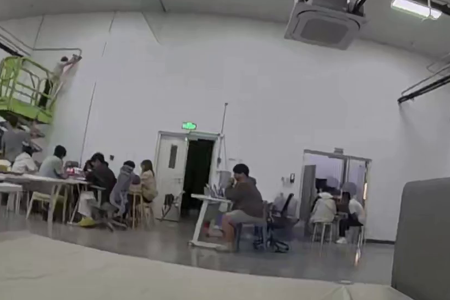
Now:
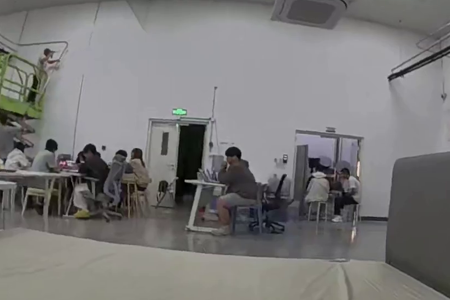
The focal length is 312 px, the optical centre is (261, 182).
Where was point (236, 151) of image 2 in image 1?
[244, 168]
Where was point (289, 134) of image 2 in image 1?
[298, 153]
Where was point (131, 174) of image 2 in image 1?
[137, 185]
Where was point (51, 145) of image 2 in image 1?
[59, 151]
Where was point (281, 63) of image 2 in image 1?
[293, 82]
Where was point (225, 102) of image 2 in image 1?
[235, 118]
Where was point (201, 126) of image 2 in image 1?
[210, 142]
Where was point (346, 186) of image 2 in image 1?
[350, 208]
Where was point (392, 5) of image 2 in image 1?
[404, 28]
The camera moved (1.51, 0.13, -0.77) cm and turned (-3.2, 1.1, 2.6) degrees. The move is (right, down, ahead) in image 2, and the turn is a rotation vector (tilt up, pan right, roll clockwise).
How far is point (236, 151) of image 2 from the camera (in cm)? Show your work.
In image 1: (244, 168)
Lens distortion: small
With the camera's turn undone = (244, 168) rotated by (3.2, -1.1, -2.6) degrees = (237, 151)
Disparity in x = 237 - 236 = 1 px, too small to triangulate
Depth by eye ≈ 458.7 cm
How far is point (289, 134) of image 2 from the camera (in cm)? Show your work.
In image 1: (298, 153)
Lens distortion: small
With the camera's turn undone = (298, 153) rotated by (3.2, -1.1, -2.6) degrees = (290, 134)
Disparity in x = 290 - 289 = 1 px, too small to triangulate
Depth by eye ≈ 729.6 cm
